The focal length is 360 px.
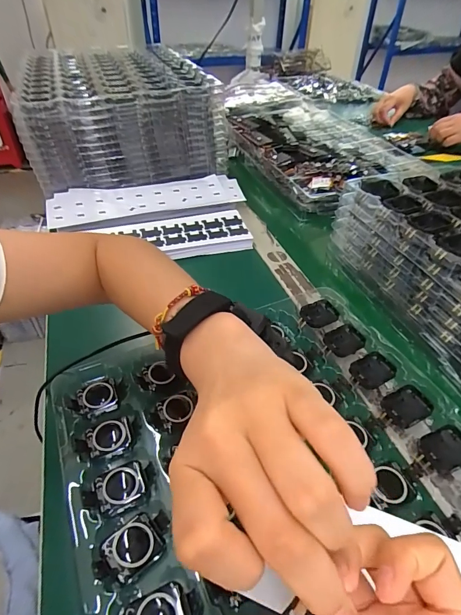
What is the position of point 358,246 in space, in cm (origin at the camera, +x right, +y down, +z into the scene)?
(17.7, -8.5, 50.3)

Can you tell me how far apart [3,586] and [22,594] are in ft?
0.06

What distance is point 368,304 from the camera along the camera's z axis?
1.683 feet

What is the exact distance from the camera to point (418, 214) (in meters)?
0.43

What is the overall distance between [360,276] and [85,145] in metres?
0.49

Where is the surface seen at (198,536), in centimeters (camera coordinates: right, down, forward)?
(-1.0, 7.0, 11.2)

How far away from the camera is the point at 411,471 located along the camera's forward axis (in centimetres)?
30.3

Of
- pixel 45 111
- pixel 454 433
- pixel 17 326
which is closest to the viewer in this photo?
pixel 454 433

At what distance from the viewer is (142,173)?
0.66 metres

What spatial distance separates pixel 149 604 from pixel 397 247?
40.8 cm

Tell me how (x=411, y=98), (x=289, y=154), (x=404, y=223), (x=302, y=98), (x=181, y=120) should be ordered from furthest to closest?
(x=302, y=98)
(x=411, y=98)
(x=289, y=154)
(x=181, y=120)
(x=404, y=223)

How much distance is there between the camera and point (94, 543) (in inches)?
10.10

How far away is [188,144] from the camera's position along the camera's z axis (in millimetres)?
667

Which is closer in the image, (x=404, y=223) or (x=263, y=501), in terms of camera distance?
(x=263, y=501)

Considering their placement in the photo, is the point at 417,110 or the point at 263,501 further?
the point at 417,110

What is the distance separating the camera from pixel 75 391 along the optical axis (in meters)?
0.35

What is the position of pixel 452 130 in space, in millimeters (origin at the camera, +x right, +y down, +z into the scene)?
(511, -408, 839)

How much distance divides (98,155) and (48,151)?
7.7 cm

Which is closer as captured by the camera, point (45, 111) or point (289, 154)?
point (45, 111)

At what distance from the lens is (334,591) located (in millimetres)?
122

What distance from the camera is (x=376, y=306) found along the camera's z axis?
1.609 feet

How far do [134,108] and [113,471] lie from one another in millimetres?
557
